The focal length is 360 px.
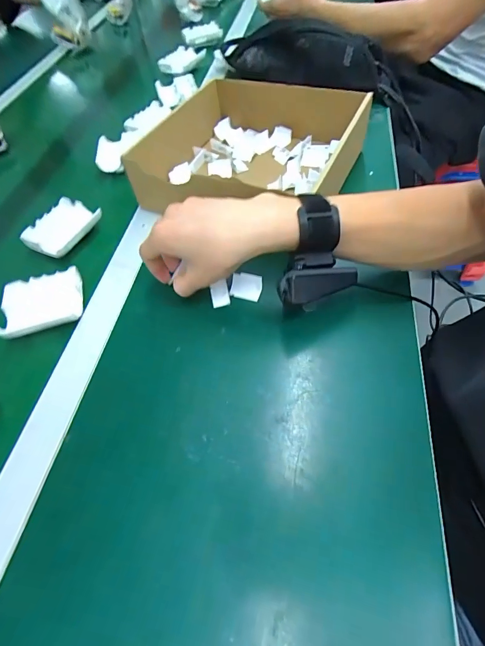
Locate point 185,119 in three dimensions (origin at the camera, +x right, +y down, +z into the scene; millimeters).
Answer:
(-77, -275, 483)

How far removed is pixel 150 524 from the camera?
27.3 cm

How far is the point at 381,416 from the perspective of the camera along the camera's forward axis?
0.294 meters

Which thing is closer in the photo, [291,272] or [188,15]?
[291,272]

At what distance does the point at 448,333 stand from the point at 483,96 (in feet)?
2.311

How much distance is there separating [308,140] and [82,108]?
2.814 feet

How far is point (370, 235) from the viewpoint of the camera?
0.312 meters

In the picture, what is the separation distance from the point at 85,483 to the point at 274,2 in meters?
0.961

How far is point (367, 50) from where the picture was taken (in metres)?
0.536

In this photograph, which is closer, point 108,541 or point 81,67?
point 108,541

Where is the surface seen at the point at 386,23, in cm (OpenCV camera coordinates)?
(25.2, -52.4, 62.6)

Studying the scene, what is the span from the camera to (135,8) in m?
1.141

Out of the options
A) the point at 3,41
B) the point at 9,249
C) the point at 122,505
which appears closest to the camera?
the point at 122,505

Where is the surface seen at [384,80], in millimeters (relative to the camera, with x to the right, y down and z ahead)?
(225, -385, 568)

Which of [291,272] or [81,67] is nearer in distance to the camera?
[291,272]

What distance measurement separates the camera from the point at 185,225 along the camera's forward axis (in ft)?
1.009

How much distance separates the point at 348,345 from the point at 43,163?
118.7cm

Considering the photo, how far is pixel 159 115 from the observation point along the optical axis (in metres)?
0.617

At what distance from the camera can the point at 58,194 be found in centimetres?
121.4

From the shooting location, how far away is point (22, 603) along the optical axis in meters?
0.247

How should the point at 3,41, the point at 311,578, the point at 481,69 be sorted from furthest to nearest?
the point at 3,41 > the point at 481,69 > the point at 311,578

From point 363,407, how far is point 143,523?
19.7 centimetres

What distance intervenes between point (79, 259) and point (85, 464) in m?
0.287
